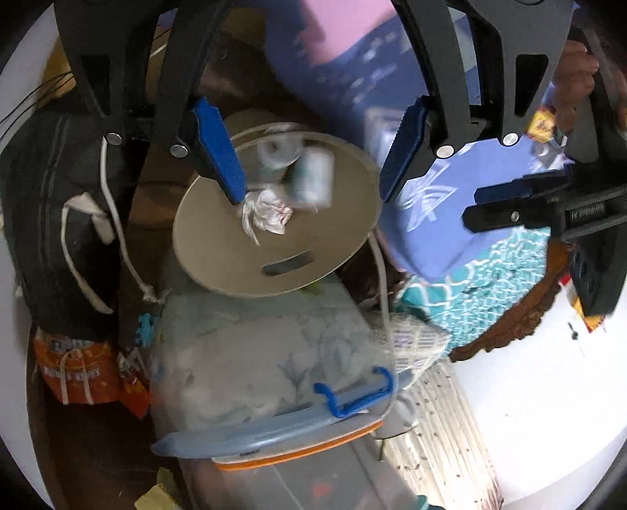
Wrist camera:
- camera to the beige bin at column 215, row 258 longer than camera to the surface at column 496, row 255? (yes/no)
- no
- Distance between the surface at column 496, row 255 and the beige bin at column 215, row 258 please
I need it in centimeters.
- The distance is about 97 cm.
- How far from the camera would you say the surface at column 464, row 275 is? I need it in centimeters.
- Depth: 62 cm.
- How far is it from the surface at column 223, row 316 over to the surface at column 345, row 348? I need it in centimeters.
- About 21 cm apart.
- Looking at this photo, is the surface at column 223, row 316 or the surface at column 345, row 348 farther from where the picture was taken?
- Probably the surface at column 345, row 348.
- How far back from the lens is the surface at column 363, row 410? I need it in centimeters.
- Roughly 29 cm from the viewpoint.
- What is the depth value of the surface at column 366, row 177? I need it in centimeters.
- It's about 24 cm away.
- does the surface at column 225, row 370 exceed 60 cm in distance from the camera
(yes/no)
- no
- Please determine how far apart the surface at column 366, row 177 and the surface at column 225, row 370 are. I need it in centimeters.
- About 27 cm, straight-line.
